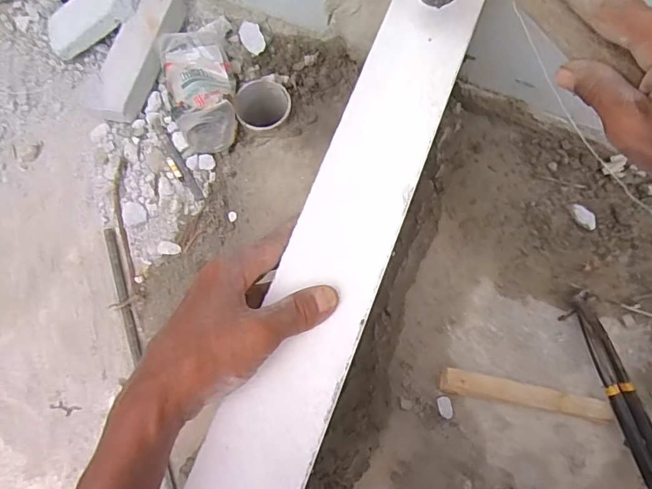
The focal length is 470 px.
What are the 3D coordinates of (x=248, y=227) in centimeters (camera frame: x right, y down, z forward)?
(-9.9, -2.2, 59.9)

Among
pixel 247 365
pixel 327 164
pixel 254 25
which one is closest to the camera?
pixel 247 365

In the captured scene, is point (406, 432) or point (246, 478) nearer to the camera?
point (246, 478)

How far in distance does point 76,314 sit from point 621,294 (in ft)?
2.163

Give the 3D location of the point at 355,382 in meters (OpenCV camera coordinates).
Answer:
(0.032, 0.149, 0.503)

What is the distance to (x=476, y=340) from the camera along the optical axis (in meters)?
0.547

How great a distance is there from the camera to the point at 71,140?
0.637 meters

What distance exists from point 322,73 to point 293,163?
136 millimetres

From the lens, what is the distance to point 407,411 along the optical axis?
530 millimetres

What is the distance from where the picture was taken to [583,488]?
503 millimetres

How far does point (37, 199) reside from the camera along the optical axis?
622mm

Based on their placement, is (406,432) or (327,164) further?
(406,432)

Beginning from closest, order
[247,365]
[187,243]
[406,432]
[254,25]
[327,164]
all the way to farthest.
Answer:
[247,365]
[327,164]
[406,432]
[187,243]
[254,25]

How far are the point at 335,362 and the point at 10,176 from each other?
0.560 metres

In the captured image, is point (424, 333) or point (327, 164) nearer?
point (327, 164)

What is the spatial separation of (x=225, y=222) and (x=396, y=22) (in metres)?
0.319

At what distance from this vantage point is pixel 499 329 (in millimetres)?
548

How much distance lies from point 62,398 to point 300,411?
38.0 centimetres

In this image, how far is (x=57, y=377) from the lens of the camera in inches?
21.95

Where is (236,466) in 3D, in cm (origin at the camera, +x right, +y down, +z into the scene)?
(-6.0, 14.9, 31.1)

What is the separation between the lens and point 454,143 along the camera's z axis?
0.610 m

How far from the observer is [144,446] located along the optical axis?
0.259m

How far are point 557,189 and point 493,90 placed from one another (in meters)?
0.151
